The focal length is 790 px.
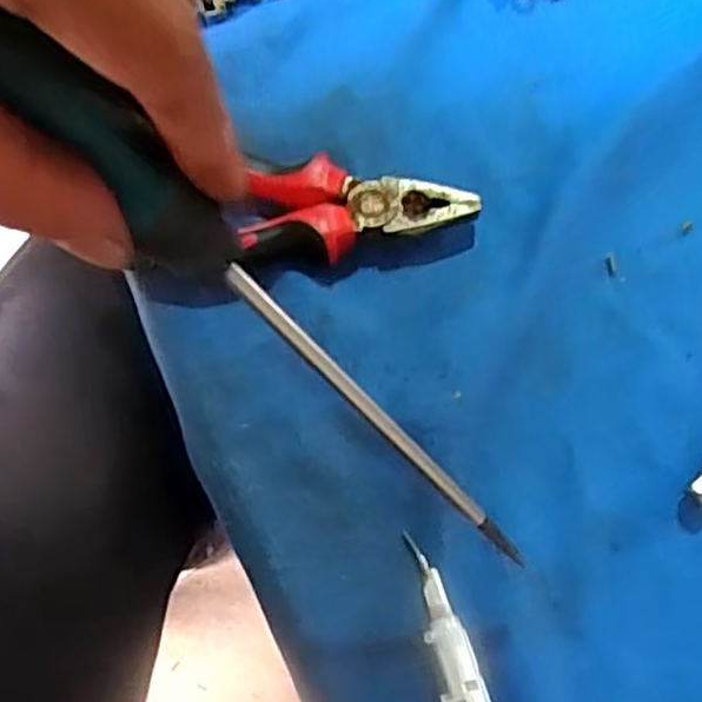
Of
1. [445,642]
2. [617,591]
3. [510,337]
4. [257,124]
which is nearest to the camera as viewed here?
[445,642]

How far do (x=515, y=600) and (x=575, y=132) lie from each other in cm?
21.2

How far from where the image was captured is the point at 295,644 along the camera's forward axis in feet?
0.97

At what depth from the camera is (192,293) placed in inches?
13.46

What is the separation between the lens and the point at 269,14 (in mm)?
393

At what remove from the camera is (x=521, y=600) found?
29.9 centimetres

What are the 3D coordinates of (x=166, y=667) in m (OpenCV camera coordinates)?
(-0.210, 0.361, 0.872)

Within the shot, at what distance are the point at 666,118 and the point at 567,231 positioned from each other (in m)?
0.07

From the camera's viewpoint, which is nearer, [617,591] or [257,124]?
[617,591]

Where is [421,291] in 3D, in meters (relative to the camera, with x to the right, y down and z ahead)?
(0.030, -0.024, 0.346)

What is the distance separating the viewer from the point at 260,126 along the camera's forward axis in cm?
37.4

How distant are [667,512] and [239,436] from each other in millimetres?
177

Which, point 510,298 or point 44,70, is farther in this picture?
point 510,298

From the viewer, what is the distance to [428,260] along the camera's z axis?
352mm

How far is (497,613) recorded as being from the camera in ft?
0.97

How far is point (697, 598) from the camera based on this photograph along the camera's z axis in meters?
0.30

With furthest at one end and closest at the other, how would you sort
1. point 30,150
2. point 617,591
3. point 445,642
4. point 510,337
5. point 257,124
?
1. point 257,124
2. point 510,337
3. point 617,591
4. point 445,642
5. point 30,150

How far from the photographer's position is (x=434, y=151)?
37.1 cm

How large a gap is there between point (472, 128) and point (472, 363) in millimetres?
114

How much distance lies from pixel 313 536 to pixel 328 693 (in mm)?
60

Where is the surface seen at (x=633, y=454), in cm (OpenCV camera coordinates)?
(11.7, 4.4, 32.5)

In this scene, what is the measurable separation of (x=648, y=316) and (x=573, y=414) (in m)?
0.06
